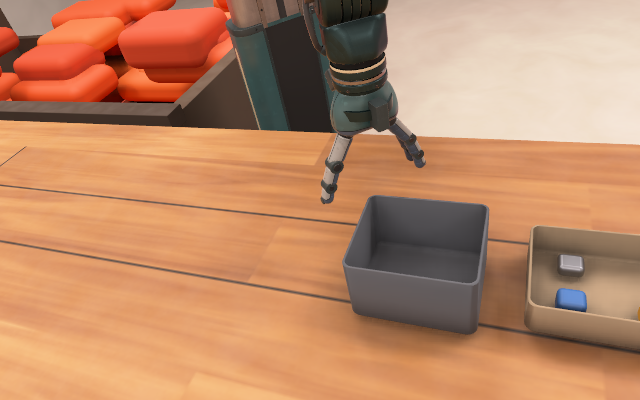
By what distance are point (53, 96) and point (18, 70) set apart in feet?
0.94

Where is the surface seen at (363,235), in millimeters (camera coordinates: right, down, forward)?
(52, 42, 568)

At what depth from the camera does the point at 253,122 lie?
1588 mm

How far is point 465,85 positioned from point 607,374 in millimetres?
2209

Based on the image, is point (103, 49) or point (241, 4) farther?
point (103, 49)

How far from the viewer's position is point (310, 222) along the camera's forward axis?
27.49 inches

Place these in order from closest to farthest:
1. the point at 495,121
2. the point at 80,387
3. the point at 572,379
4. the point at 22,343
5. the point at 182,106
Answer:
the point at 572,379 < the point at 80,387 < the point at 22,343 < the point at 182,106 < the point at 495,121

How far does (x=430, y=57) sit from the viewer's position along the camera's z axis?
110.03 inches

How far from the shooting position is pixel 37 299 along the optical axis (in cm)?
67.8

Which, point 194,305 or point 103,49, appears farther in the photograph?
point 103,49

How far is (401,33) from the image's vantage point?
3.14m

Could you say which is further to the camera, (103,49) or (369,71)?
(103,49)

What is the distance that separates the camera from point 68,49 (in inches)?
87.57

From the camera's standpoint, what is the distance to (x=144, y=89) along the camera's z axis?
7.798ft

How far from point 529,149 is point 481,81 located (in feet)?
6.21

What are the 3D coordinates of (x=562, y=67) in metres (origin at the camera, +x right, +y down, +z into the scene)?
(1.232, -0.673, 2.438)

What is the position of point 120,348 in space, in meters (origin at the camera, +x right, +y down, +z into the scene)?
(-0.243, 0.181, 0.585)

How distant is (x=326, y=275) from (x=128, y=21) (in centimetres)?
245.8

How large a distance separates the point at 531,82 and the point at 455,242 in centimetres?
209.8

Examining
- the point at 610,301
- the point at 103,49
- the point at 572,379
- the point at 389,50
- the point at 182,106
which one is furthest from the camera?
the point at 389,50

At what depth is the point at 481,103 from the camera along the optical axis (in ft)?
7.60

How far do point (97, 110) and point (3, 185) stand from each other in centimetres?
38.3

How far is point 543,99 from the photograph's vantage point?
2246mm
